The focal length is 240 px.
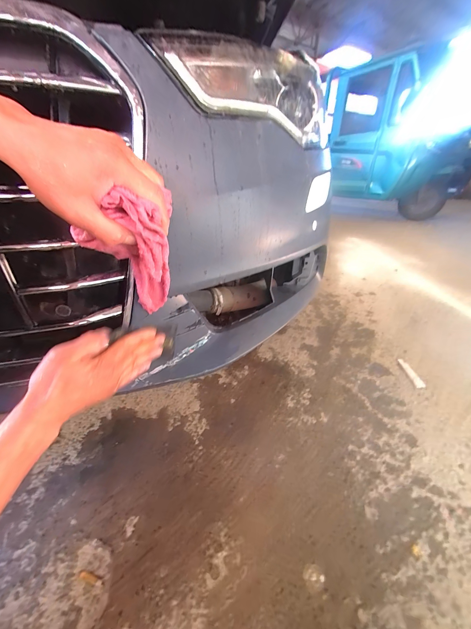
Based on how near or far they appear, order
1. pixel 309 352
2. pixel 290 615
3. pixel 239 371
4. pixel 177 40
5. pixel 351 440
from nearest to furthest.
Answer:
pixel 177 40, pixel 290 615, pixel 351 440, pixel 239 371, pixel 309 352

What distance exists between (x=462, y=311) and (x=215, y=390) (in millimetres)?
1270

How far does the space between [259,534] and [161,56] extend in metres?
0.754

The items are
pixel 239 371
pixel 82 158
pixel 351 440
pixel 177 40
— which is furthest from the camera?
pixel 239 371

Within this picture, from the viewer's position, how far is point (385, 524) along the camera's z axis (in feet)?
1.508

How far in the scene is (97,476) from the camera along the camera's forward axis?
1.801 ft

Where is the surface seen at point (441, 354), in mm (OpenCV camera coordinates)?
(771, 151, 913)

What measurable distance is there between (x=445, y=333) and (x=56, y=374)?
4.322ft

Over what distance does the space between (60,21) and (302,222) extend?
1.359 ft

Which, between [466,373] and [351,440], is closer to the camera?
[351,440]

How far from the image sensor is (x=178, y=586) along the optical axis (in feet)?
1.303

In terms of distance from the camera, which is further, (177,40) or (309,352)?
(309,352)

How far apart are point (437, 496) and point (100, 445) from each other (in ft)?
2.492

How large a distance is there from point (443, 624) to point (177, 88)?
83.3cm

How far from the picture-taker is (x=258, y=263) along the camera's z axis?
1.421 ft

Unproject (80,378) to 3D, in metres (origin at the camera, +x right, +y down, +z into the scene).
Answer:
(-0.193, 0.080, 0.303)

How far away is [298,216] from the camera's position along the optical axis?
0.479 m

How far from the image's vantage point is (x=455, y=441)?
0.607m

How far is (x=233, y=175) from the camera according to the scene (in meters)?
0.358

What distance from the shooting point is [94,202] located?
0.233 metres

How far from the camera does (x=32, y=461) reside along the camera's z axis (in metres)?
0.271

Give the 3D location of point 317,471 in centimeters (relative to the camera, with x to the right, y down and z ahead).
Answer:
(18.2, 34.9, 54.3)
